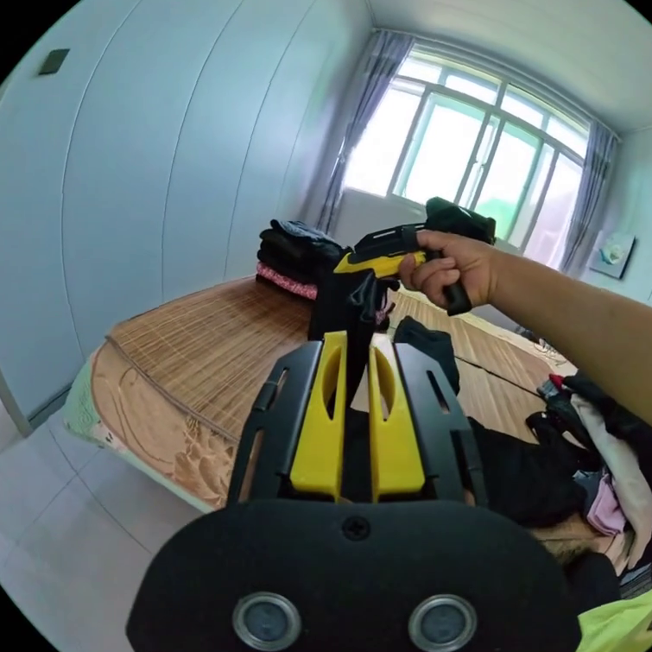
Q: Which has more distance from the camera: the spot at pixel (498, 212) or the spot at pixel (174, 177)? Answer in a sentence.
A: Between the spot at pixel (174, 177) and the spot at pixel (498, 212), the object deeper in the scene is the spot at pixel (498, 212).
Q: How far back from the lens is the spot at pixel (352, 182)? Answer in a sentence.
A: Looking through the camera, the spot at pixel (352, 182) is about 10.6 feet away.
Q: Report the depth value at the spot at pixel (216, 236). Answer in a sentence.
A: Relative to the camera, the spot at pixel (216, 236) sits at a depth of 7.1 feet.
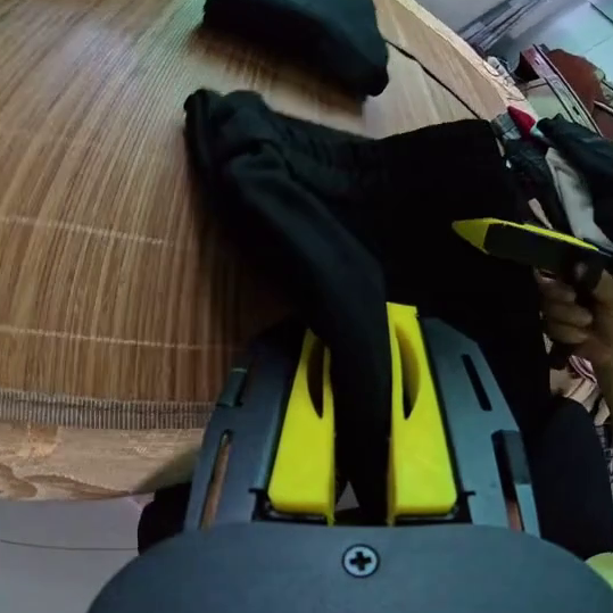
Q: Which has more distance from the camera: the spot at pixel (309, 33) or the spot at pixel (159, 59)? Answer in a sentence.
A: Between the spot at pixel (159, 59) and the spot at pixel (309, 33), the object deeper in the scene is the spot at pixel (309, 33).
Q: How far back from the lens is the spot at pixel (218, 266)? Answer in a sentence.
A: Looking through the camera, the spot at pixel (218, 266) is about 1.0 feet away.
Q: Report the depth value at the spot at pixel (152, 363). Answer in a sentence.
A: Relative to the camera, the spot at pixel (152, 363) sits at a depth of 0.8 feet.
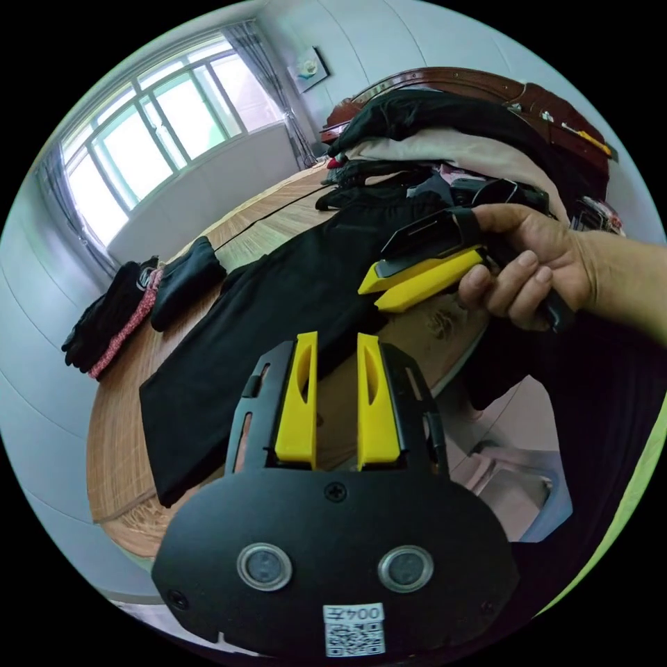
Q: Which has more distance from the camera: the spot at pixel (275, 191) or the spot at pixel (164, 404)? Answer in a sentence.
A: Between the spot at pixel (164, 404) and the spot at pixel (275, 191), the object deeper in the scene is the spot at pixel (275, 191).
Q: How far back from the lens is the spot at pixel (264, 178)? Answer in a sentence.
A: Looking through the camera, the spot at pixel (264, 178) is about 7.6 feet away.
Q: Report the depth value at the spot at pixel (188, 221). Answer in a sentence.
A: Relative to the camera, the spot at pixel (188, 221) sits at a depth of 6.9 feet.
